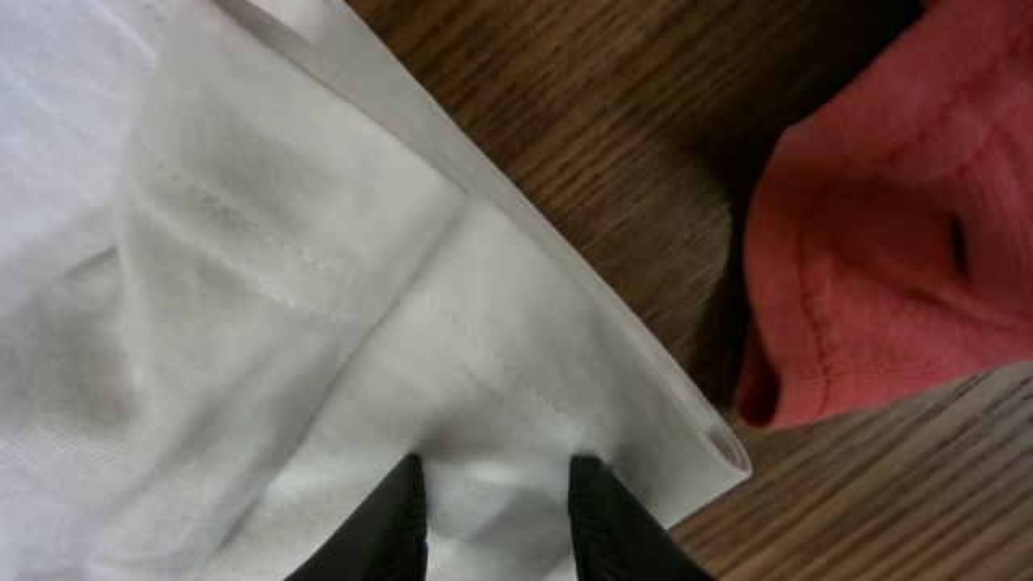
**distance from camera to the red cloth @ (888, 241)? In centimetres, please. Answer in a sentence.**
The distance between the lens and the red cloth @ (888, 241) is 7.9 cm.

